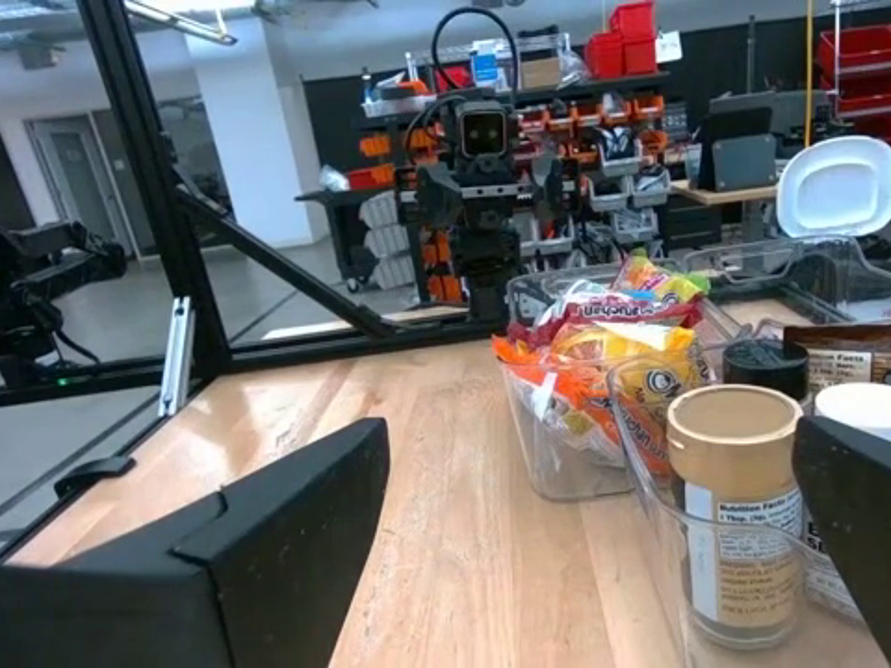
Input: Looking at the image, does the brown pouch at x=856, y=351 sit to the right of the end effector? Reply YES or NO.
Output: YES.
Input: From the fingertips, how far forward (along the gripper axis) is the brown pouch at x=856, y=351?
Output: 8.0 inches.
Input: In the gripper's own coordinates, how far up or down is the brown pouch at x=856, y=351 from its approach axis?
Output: Down 2.5 inches.
